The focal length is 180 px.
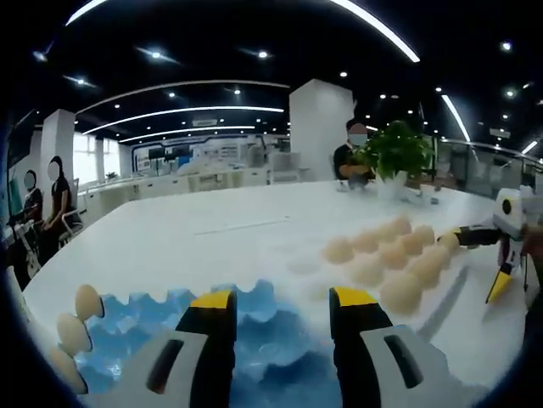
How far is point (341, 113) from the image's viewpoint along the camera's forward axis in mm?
3094

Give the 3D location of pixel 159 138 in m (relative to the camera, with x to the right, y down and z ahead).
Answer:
(-3.592, -2.076, 4.240)

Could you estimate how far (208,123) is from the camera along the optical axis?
4542mm

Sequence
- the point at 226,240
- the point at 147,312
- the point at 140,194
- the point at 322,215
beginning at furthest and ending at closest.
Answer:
1. the point at 140,194
2. the point at 322,215
3. the point at 226,240
4. the point at 147,312

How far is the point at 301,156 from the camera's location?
3551mm

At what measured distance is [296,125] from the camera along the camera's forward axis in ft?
11.740

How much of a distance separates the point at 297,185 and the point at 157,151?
5.276m

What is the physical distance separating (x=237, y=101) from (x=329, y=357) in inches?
198.23

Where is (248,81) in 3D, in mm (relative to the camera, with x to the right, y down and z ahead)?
(-663, -2726, 3165)

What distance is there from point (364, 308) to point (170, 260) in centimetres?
29.5

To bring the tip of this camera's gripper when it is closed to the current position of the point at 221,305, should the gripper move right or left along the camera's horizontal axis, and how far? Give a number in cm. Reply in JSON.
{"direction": "left", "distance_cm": 3.0}

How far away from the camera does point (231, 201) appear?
681mm

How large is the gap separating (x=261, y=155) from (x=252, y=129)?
2002 mm

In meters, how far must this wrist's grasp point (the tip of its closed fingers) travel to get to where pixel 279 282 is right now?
0.052

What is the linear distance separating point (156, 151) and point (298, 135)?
4.186 m

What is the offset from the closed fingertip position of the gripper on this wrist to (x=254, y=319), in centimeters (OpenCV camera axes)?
(-1.7, 4.0, 0.0)

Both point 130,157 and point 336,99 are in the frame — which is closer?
point 336,99

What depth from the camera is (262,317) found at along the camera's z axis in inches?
5.12

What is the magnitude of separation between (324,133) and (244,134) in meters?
2.700

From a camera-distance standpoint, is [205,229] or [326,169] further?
[326,169]

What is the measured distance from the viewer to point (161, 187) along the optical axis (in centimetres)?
214.0

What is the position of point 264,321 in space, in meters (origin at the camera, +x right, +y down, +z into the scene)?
(-0.012, 0.093, 0.125)

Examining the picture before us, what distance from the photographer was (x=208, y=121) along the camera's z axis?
4526mm

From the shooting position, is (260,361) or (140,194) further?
(140,194)

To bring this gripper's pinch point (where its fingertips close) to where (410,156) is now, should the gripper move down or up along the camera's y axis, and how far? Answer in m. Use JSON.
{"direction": "up", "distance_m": 0.248}

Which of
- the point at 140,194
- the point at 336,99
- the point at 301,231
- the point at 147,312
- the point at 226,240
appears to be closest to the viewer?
the point at 147,312

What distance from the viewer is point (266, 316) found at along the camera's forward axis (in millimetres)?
131
